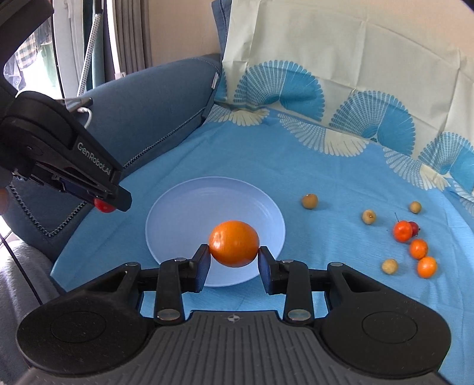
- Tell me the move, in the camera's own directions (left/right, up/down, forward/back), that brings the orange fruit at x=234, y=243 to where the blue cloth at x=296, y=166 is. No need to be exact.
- 13 centimetres right, 9 centimetres up, 32 centimetres forward
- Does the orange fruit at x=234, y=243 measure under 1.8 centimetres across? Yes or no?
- No
